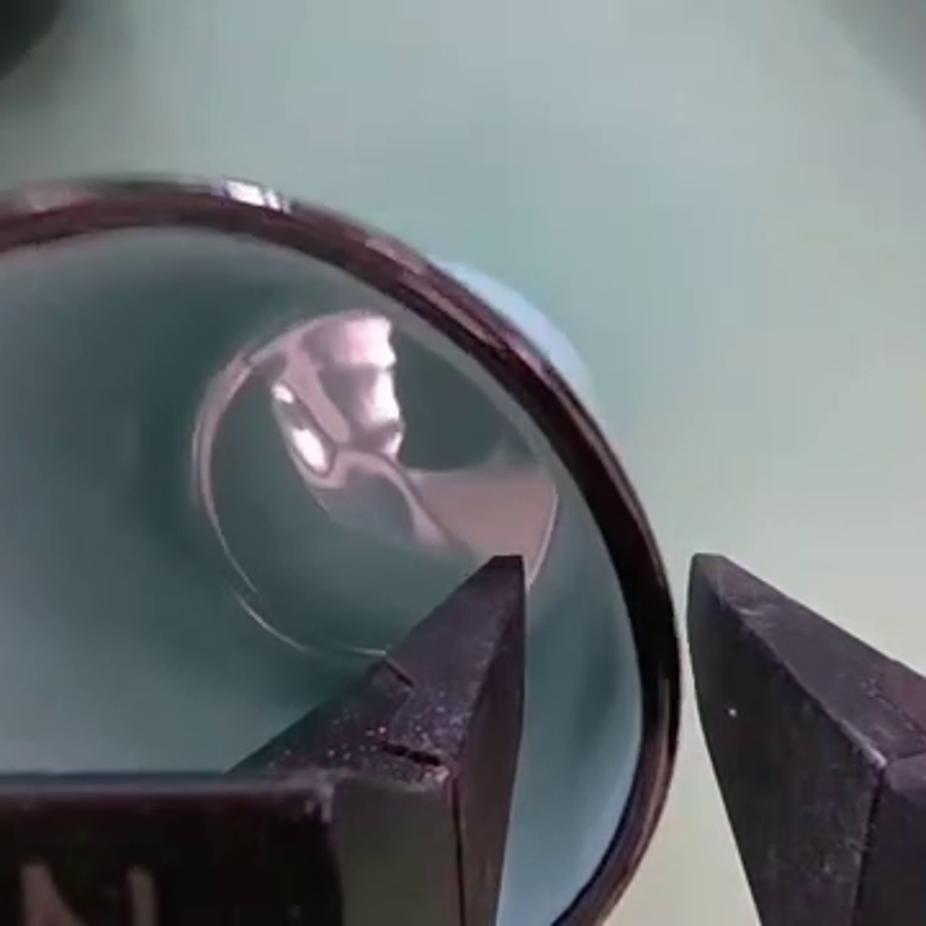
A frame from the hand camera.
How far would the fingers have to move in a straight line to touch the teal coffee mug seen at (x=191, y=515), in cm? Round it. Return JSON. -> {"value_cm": 10}
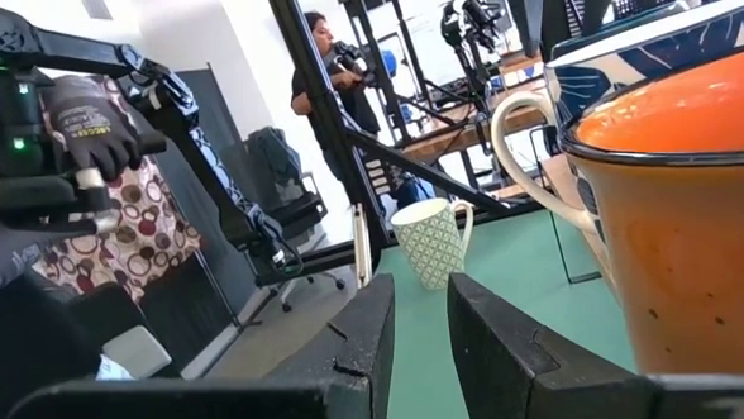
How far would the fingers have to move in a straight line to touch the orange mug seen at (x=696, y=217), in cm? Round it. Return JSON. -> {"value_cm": 6}
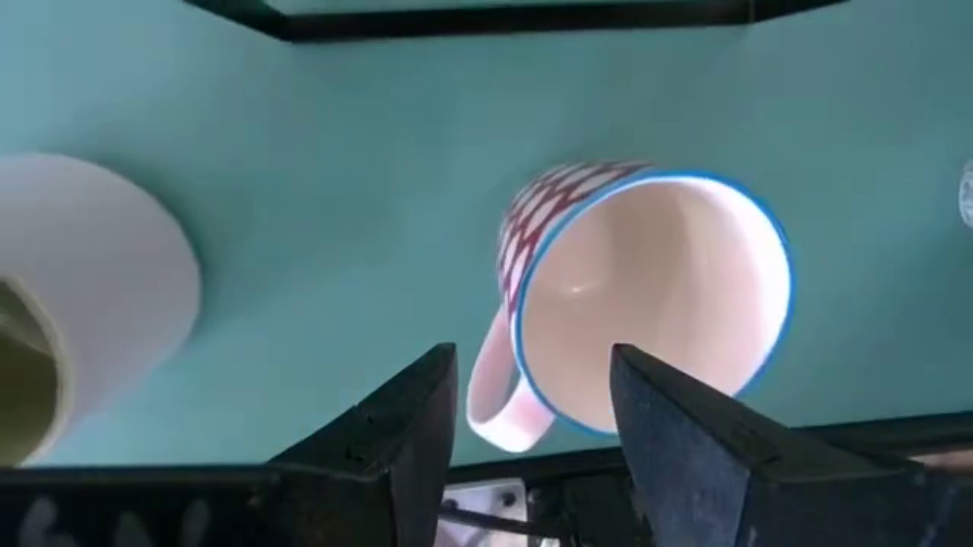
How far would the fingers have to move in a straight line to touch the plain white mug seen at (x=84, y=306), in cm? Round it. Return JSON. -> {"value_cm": 14}
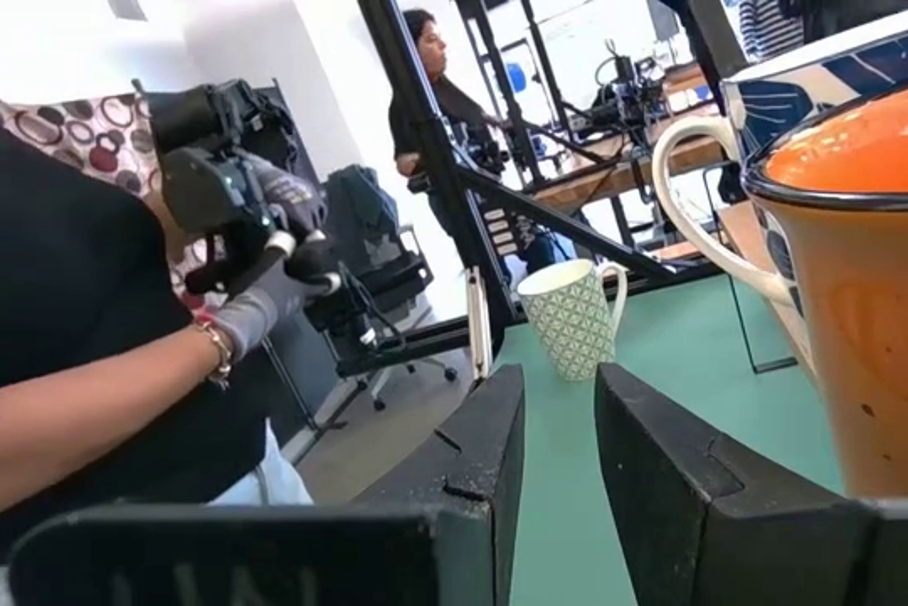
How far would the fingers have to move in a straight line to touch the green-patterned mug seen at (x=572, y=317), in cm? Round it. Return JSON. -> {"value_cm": 42}
